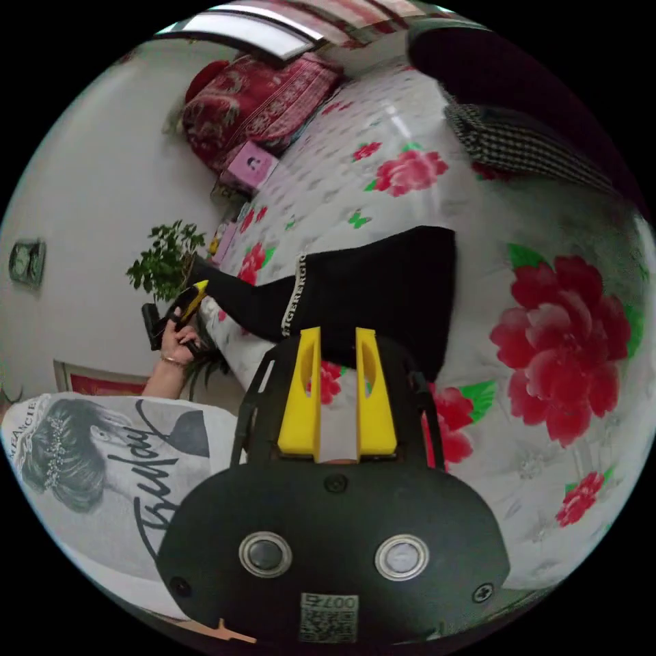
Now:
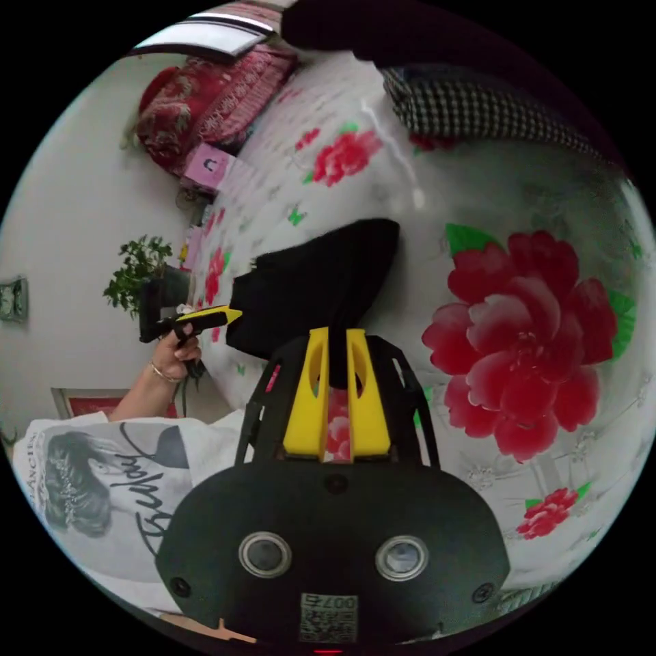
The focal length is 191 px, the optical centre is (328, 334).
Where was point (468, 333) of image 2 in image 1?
[527, 333]
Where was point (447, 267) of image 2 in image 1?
[510, 278]
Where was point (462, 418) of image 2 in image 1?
[520, 408]
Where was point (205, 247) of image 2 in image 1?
[240, 242]
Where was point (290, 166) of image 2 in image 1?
[348, 173]
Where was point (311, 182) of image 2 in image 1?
[374, 190]
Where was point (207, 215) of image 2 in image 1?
[244, 212]
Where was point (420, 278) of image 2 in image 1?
[487, 285]
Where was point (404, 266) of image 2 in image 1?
[473, 274]
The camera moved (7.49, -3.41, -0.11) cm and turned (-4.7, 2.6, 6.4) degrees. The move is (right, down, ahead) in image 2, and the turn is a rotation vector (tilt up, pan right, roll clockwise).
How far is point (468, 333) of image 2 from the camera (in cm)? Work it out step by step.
In image 1: (527, 333)
Lens distortion: too large to triangulate
Depth by eye ≈ 14.3 cm
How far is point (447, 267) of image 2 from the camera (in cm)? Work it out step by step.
In image 1: (510, 278)
Lens distortion: too large to triangulate
Depth by eye ≈ 15.5 cm
